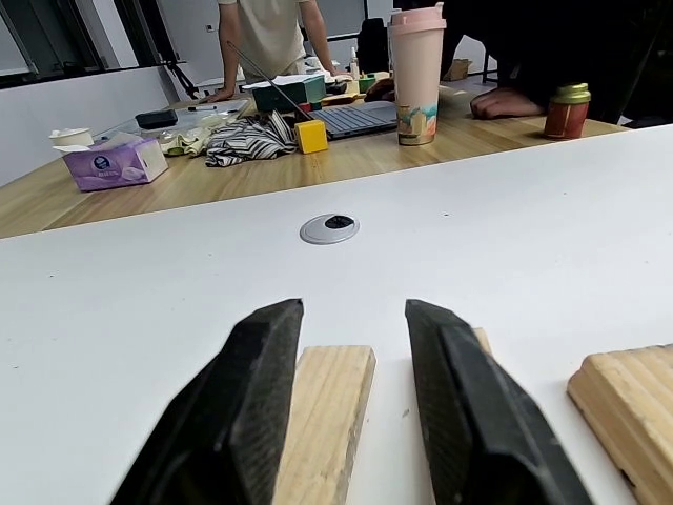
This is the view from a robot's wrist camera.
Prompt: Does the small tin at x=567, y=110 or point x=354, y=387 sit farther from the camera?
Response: the small tin at x=567, y=110

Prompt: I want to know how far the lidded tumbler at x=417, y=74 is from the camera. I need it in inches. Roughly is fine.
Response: about 18 inches

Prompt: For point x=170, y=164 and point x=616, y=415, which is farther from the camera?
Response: point x=170, y=164

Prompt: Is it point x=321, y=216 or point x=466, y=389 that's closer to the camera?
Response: point x=466, y=389

